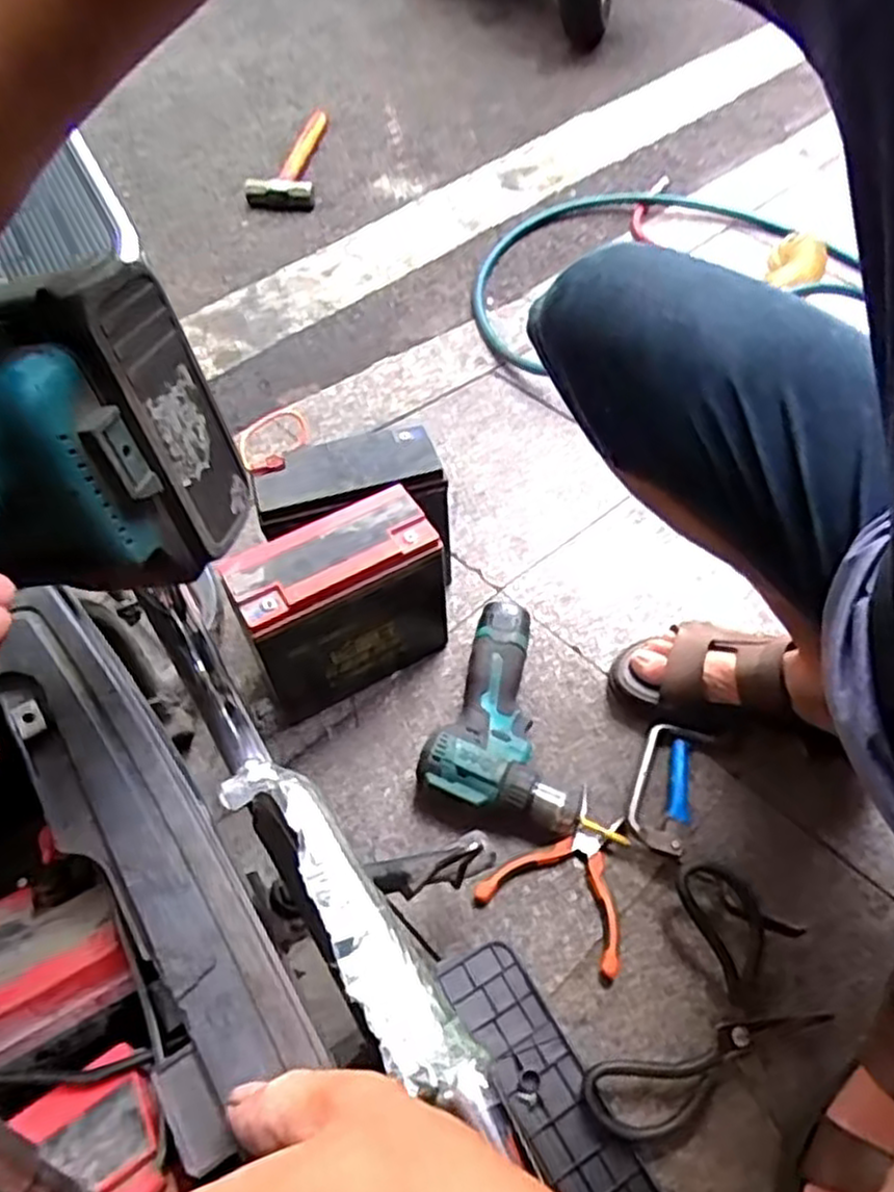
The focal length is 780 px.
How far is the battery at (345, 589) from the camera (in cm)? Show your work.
Edges: (245, 637), (443, 549)
True size across the line of sight ≈ 20.1 cm
Size in pixels = √((443 − 245)² + (637 − 549)²) = 217 px
Distance = focal length × true size ÷ size in pixels = 780 × 20.1 ÷ 217 = 72.2 cm
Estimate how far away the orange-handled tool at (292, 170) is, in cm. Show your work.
Edges: (313, 113), (312, 209)
True size across the line of sight ≈ 18.7 cm
Size in pixels = √((313 − 312)² + (209 − 113)²) = 96 px
Distance = focal length × true size ÷ size in pixels = 780 × 18.7 ÷ 96 = 151.9 cm
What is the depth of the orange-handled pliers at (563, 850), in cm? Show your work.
Edges: (475, 885), (619, 973)
True size across the line of sight ≈ 14.2 cm
Size in pixels = √((619 − 475)² + (973 − 885)²) = 169 px
Distance = focal length × true size ÷ size in pixels = 780 × 14.2 ÷ 169 = 65.5 cm
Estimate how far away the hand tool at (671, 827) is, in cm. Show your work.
Edges: (680, 728), (649, 851)
True size across the line of sight ≈ 11.3 cm
Size in pixels = √((680 − 649)² + (851 − 728)²) = 127 px
Distance = focal length × true size ÷ size in pixels = 780 × 11.3 ÷ 127 = 69.4 cm
